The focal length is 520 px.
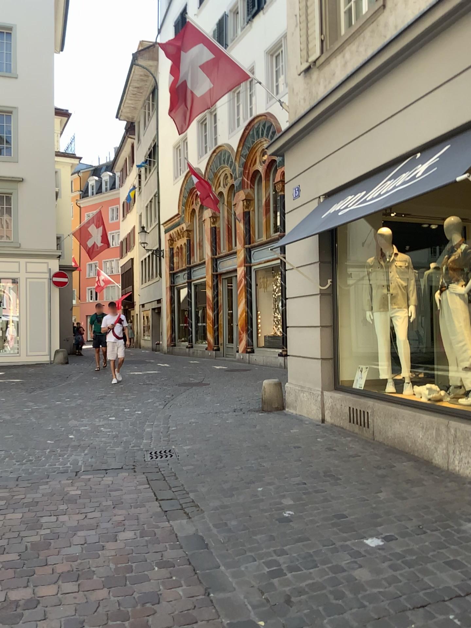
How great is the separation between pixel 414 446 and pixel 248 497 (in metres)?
1.80

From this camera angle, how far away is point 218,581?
8.93ft

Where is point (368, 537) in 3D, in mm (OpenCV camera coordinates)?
(791, 1355, 3145)

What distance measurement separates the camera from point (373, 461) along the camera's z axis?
15.4 ft

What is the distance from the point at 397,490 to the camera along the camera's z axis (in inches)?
154

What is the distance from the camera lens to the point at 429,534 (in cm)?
314

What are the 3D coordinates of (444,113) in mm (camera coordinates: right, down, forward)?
(1796, -1725, 4523)

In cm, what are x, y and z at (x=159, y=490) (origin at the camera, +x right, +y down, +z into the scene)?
(-60, 140, 409)

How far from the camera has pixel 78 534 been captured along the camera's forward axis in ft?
10.7

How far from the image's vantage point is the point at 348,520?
3414mm

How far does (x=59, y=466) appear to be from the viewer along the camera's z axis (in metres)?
4.74

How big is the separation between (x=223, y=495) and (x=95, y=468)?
1335mm

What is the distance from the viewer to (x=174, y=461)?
487 cm

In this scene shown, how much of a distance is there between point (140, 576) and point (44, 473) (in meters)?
2.14

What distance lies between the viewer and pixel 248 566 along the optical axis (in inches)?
113
